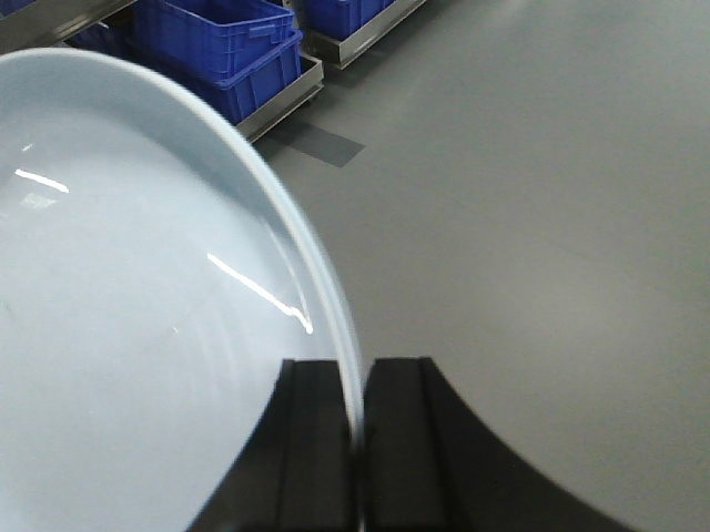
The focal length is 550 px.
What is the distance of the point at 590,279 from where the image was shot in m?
1.465

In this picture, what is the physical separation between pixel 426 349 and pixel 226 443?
1243 millimetres

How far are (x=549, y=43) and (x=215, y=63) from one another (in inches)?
52.27

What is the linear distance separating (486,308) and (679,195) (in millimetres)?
697

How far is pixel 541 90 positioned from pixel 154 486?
205.6 cm

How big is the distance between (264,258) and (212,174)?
0.026 metres

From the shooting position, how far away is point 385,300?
1.473 metres

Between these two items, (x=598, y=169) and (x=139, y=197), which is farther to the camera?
(x=598, y=169)

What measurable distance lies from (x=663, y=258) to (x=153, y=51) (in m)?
1.505

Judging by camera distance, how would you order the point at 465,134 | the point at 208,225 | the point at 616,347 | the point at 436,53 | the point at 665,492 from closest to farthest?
the point at 208,225
the point at 665,492
the point at 616,347
the point at 465,134
the point at 436,53

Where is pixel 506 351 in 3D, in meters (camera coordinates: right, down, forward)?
(0.372, 0.255, 1.348)

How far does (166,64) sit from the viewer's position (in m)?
1.548

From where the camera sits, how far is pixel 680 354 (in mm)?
1308

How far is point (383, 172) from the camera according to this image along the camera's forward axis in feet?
5.788

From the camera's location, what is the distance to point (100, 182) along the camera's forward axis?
0.156 metres

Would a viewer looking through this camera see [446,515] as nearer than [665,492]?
Yes

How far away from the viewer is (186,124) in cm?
13.8

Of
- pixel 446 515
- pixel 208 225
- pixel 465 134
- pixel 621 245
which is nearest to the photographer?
pixel 446 515

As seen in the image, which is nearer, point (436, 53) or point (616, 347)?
point (616, 347)

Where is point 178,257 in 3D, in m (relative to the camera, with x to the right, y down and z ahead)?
(-0.048, 0.003, 0.151)

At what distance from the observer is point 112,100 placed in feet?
0.486

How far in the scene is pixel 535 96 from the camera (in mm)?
1945

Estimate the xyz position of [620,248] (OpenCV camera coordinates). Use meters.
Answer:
(0.731, 0.003, 1.517)
